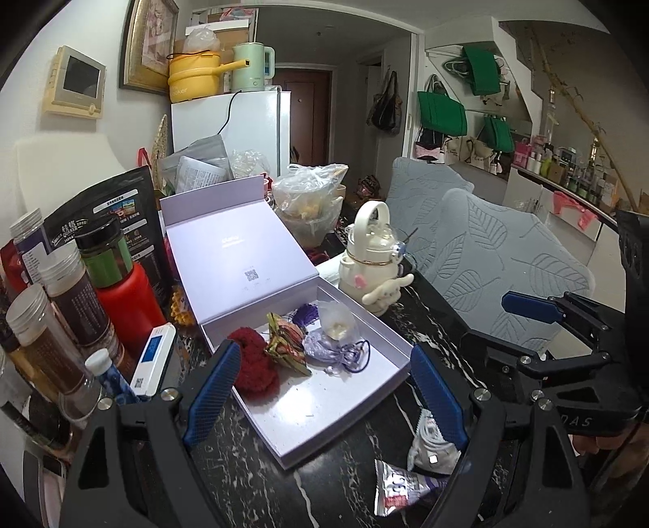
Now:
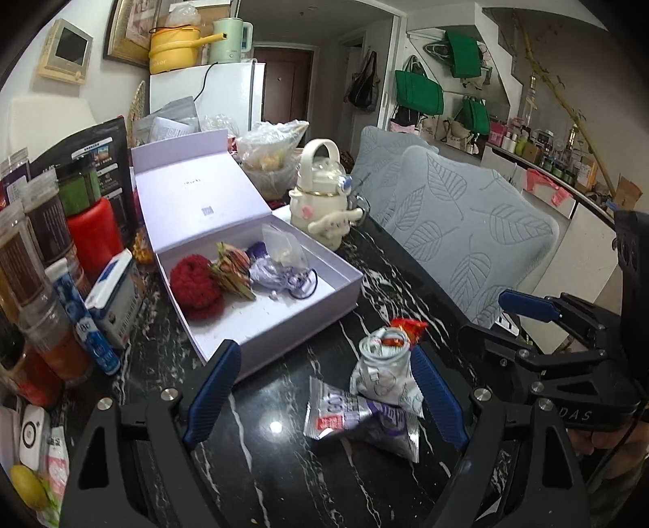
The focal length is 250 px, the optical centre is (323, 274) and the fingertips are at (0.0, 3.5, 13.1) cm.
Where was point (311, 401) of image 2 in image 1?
[378, 484]
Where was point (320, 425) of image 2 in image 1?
[387, 503]
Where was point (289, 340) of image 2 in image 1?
[348, 420]
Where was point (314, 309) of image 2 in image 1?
[375, 393]
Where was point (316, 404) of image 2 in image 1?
[382, 485]
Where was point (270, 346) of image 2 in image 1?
[332, 429]
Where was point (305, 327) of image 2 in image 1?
[363, 406]
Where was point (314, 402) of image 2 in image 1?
[380, 483]
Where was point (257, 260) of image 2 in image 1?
[309, 331]
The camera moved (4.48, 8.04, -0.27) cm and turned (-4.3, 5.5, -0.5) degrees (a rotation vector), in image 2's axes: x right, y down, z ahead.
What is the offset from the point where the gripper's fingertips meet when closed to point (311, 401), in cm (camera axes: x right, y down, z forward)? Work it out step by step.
Same point in image 1: (378, 484)
Lens distortion: too large to triangulate
Estimated depth: about 19.5 cm
Right of the camera: about -1.0 cm
Down from the camera: about 10.9 cm
From the fingertips = (right, down, depth) - fingertips = (-1.0, 10.9, 19.5) - (0.0, 3.5, 13.1) = (-1.0, 7.4, 6.4) cm
Between the fingers? no
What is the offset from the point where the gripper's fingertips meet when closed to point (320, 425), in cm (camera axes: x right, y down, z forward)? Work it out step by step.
Same point in image 1: (387, 503)
Lens distortion: too large to triangulate
Estimated depth: about 17.6 cm
Right of the camera: about -0.2 cm
Down from the camera: about 12.2 cm
From the fingertips = (right, down, depth) - fingertips = (-0.2, 12.2, 17.6) - (0.0, 3.5, 13.1) = (-0.2, 8.7, 4.5) cm
Between the fingers? no
